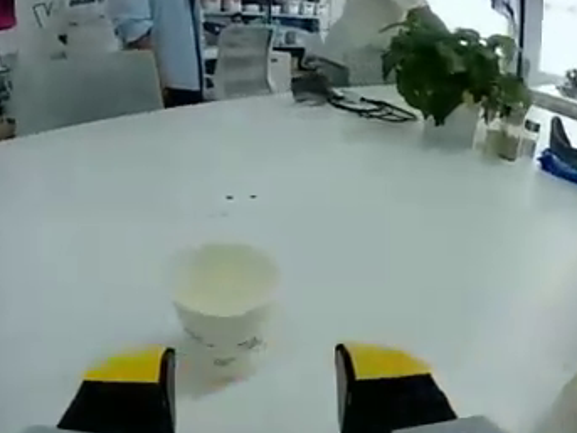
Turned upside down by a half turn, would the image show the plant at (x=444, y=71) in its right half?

no

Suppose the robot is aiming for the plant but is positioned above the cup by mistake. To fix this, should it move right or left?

right

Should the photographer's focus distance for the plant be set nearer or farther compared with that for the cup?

farther

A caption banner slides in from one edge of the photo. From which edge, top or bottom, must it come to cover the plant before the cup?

top

